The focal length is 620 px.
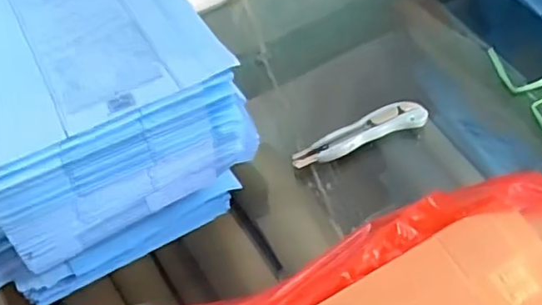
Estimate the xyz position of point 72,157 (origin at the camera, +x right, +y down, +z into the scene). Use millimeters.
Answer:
(-152, 5, 498)

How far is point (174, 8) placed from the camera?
0.609 meters

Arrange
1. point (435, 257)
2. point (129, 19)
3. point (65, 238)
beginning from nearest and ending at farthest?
point (435, 257) < point (65, 238) < point (129, 19)

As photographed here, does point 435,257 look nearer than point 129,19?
Yes

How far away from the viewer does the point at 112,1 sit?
25.19 inches

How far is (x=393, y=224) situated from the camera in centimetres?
50.1

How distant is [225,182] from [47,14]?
0.239 metres

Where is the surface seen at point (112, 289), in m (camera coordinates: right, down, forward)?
(-0.264, 0.232, 1.064)

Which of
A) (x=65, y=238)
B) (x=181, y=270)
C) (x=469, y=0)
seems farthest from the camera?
(x=469, y=0)

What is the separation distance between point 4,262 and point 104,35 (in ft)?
0.748

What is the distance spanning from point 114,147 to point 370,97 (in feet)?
2.451

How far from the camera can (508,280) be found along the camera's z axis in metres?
0.481

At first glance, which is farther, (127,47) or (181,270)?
(181,270)

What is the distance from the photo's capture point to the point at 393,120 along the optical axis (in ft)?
2.332

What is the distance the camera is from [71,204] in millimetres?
522

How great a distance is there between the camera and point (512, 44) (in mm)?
961

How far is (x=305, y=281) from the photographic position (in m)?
0.491

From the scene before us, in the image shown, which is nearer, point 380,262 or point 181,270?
point 380,262

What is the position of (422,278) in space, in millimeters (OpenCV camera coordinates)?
(123, 102, 484)

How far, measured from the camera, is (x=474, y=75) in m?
0.793

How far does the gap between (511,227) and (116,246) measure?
1.209 ft

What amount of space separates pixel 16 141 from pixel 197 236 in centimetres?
45.3

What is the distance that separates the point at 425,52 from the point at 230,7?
0.911 feet
